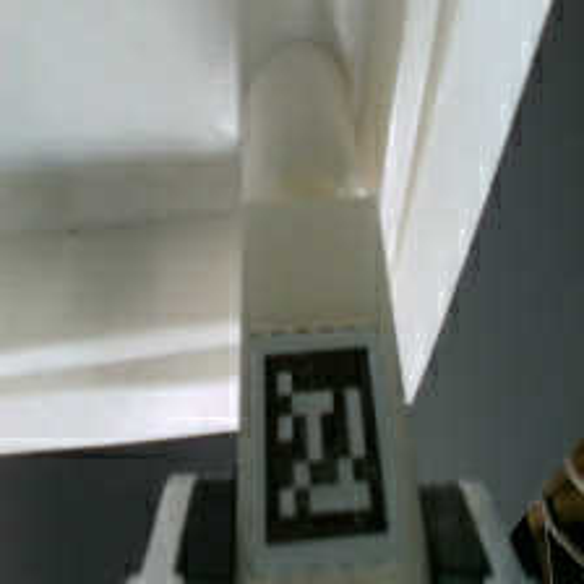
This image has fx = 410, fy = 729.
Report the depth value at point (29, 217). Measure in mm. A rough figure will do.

133 mm

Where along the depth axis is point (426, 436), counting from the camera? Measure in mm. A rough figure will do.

234 mm

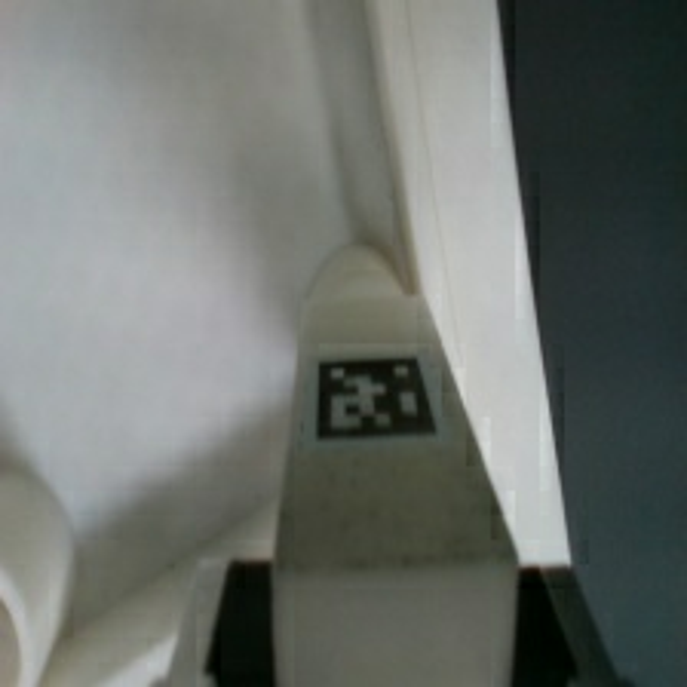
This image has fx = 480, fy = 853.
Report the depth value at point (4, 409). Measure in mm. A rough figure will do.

151 mm

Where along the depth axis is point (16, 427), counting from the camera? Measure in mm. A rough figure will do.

153 mm

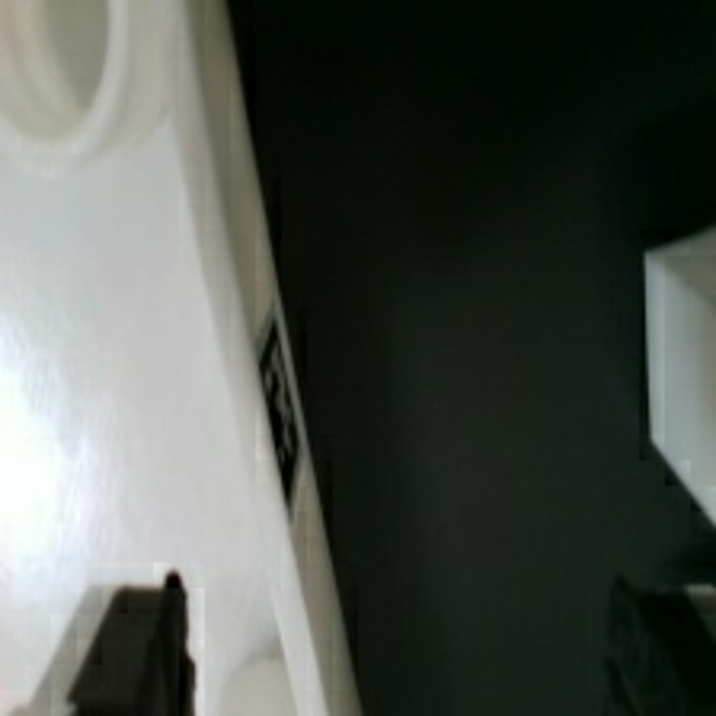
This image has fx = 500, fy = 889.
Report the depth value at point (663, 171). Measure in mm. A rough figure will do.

125 mm

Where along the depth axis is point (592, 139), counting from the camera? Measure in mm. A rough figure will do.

123 mm

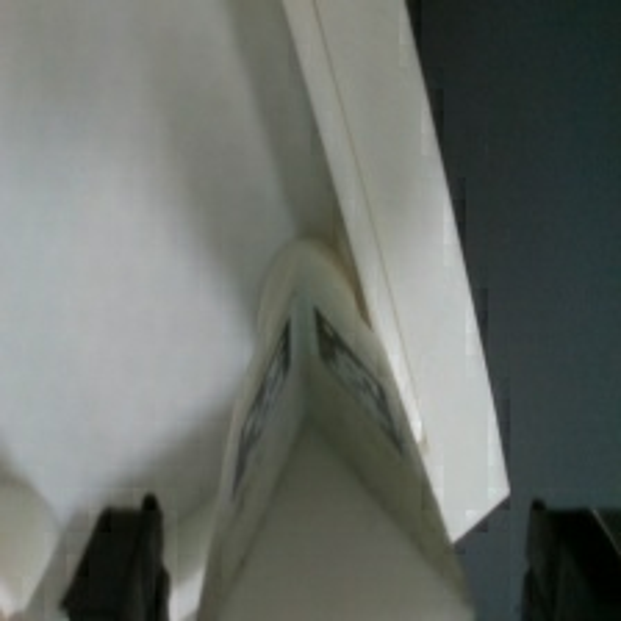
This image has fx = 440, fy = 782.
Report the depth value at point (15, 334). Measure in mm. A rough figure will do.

147 mm

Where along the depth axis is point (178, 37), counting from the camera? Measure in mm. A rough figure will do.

136 mm

